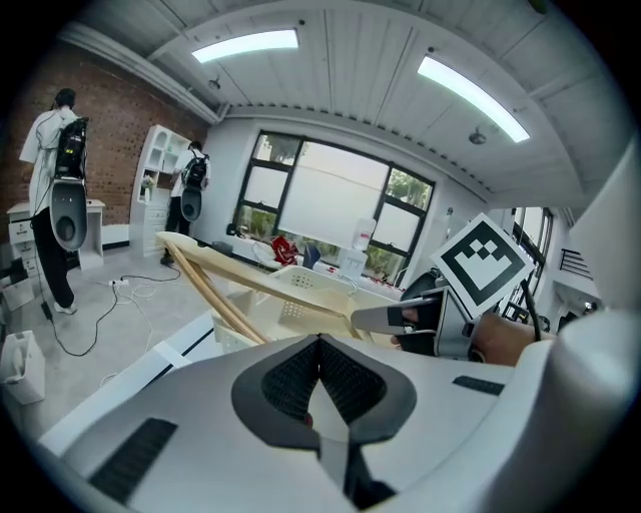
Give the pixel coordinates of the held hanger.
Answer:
(226, 272)

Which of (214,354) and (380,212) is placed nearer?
(214,354)

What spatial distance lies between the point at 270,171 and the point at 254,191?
20.00 inches

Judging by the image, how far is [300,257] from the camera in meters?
1.99

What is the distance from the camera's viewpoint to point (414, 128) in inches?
64.80

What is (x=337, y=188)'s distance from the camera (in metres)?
2.62

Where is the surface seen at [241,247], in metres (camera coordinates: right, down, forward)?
(-1.479, -0.195, 2.708)

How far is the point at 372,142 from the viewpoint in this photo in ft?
7.01

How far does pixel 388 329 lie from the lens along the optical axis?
14.4cm

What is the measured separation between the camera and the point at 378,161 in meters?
2.44

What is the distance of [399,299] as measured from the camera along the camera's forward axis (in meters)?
2.37

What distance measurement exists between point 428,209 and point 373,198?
44.01 inches

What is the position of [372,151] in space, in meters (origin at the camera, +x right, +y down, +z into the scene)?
(0.939, -1.908, 2.316)

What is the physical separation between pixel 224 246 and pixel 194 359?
284.7 cm

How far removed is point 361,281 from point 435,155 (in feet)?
8.39

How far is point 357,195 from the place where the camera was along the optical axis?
2.61 meters

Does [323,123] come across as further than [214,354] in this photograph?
Yes

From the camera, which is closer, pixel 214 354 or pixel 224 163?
pixel 214 354
